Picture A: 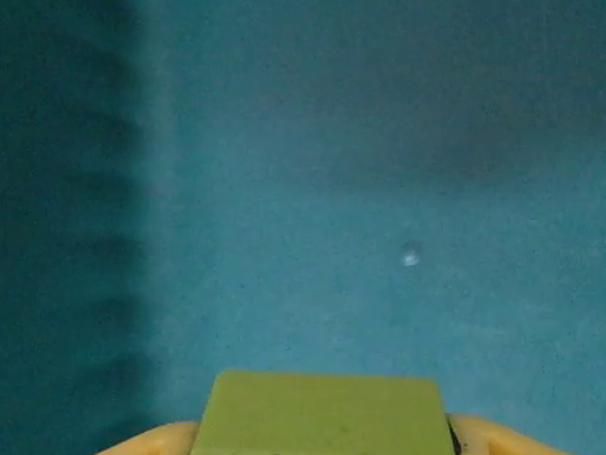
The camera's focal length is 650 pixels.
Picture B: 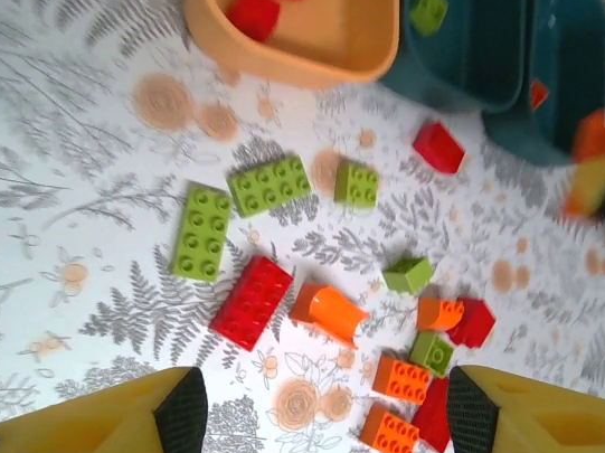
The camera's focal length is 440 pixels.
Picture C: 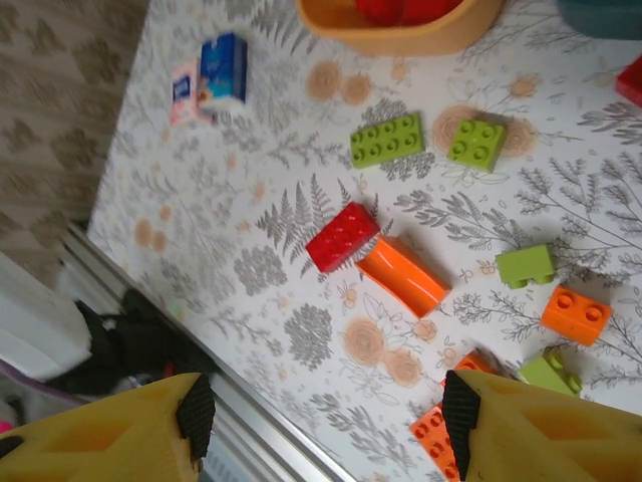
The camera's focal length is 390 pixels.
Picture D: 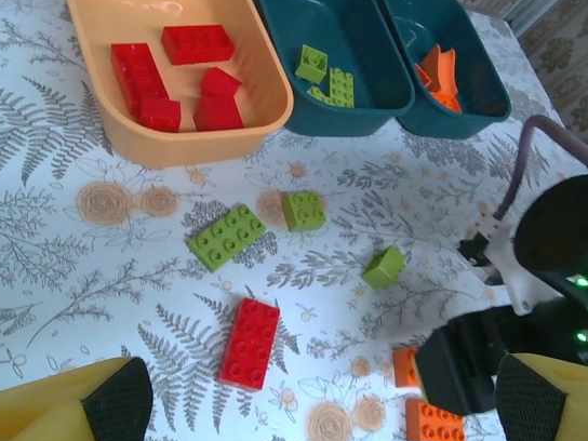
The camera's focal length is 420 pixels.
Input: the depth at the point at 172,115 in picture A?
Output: Roughly 17.2 centimetres from the viewpoint.
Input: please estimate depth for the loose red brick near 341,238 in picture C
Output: Approximately 34.2 centimetres.
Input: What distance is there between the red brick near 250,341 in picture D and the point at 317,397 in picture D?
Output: Straight line: 7.7 centimetres.
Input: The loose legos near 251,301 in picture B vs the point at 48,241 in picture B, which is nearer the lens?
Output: Going with the point at 48,241 in picture B.
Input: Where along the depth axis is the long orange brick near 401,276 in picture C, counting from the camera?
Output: I'd estimate 30.8 centimetres.
